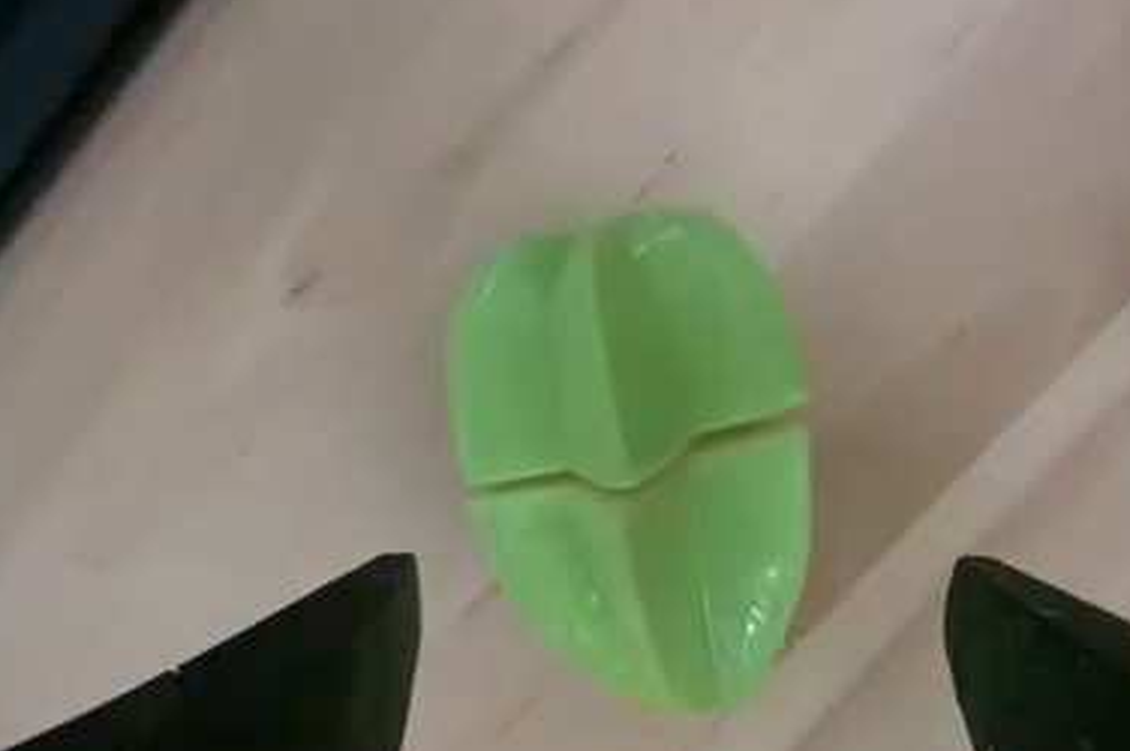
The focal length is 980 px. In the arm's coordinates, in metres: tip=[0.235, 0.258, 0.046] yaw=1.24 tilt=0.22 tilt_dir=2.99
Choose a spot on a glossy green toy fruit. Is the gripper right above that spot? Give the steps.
Glossy green toy fruit: pixel (629, 377)
Going straight down, the gripper lands at: (684, 557)
Offset right in the picture ≈ -0.007 m
Offset up in the picture ≈ 0.024 m
Picture right, in the arm's axes = (cos(yaw), sin(yaw)) = (cos(1.24), sin(1.24)) = (0.325, 0.946)
Picture up, in the arm's axes = (-sin(yaw), cos(yaw)) = (-0.946, 0.325)
Move = offset right * picture right + offset up * picture up = -0.007 * (0.325, 0.946) + 0.024 * (-0.946, 0.325) = (-0.025, 0.001) m
New position = tip + move = (0.235, 0.258) + (-0.025, 0.001) = (0.210, 0.259) m
Length of the move = sqrt((-0.025)^2 + 0.001^2) = 0.025 m
Lined up (within 0.02 m)? 0.025 >= 0.02, so no
